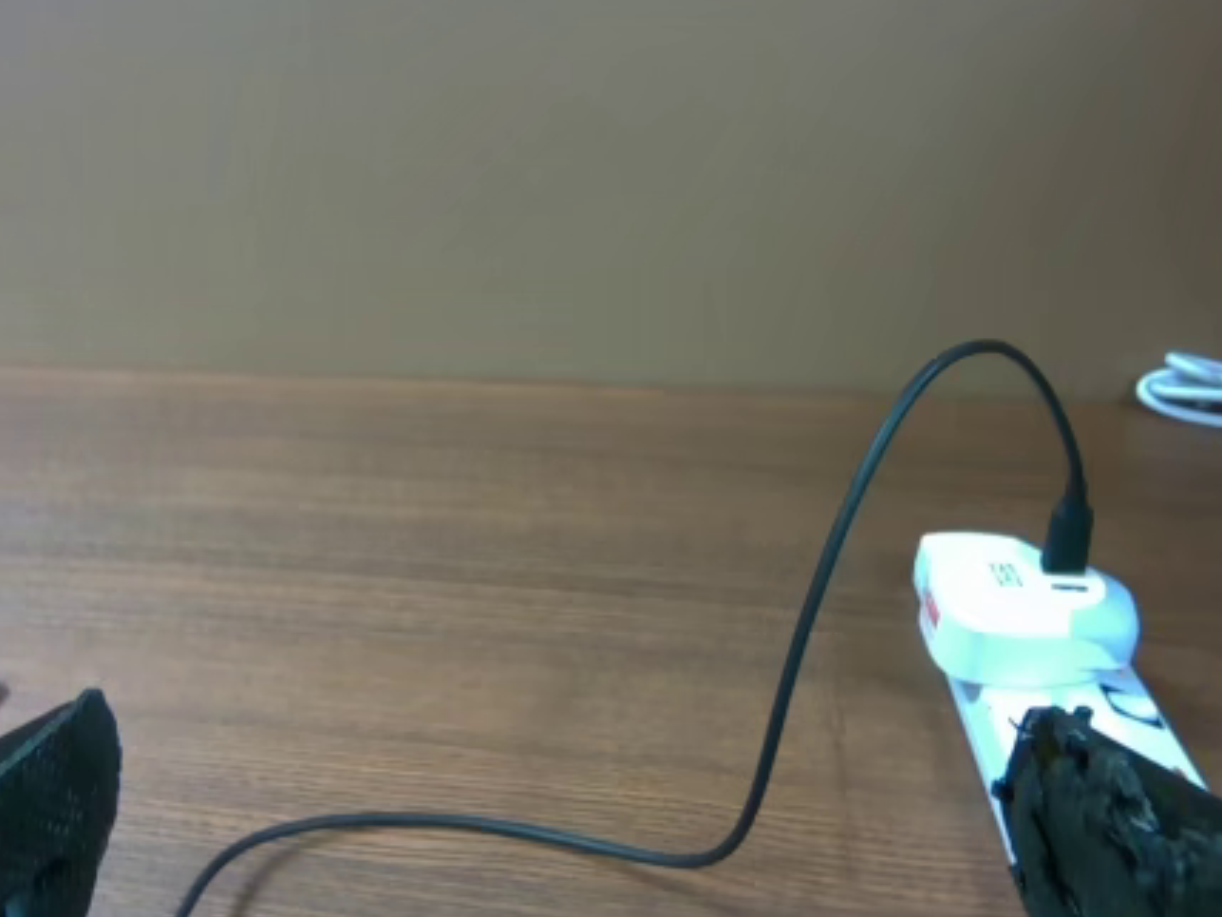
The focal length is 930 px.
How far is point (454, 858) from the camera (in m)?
0.299
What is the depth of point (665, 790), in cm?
32.3
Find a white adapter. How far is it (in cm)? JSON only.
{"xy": [1024, 627], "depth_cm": 32.1}
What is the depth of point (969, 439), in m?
0.562
